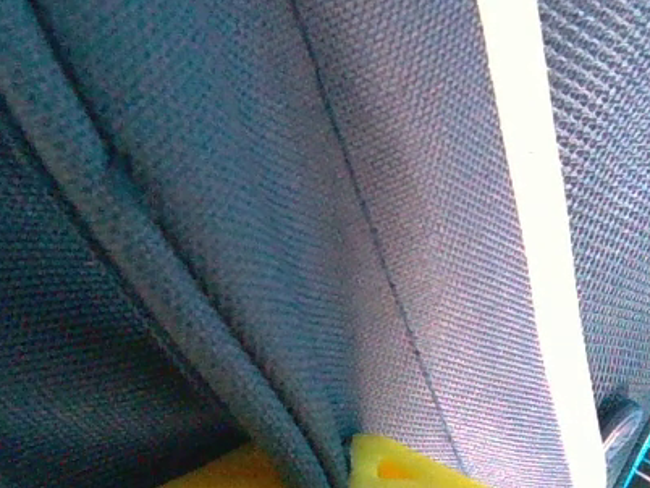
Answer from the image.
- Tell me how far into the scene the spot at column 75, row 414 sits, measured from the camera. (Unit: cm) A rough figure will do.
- 8 cm
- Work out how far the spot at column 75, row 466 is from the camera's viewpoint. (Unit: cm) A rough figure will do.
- 8 cm
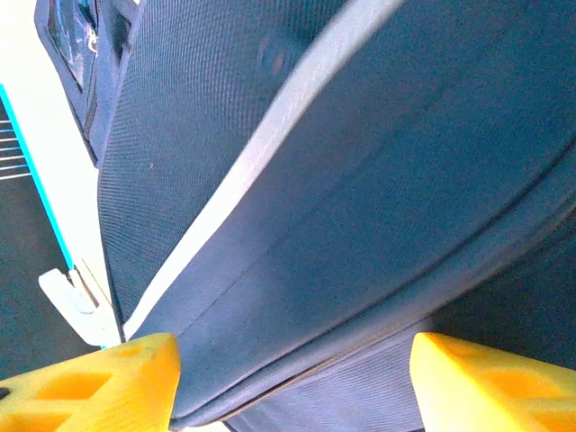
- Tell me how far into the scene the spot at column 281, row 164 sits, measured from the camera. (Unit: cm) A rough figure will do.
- 10 cm
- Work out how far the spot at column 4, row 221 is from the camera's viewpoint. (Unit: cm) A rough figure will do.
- 65 cm
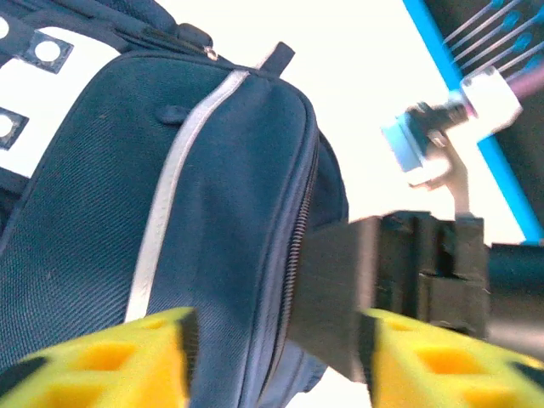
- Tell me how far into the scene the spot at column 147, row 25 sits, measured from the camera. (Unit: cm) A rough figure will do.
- 28 cm
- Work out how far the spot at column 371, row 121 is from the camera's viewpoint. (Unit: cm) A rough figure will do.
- 45 cm
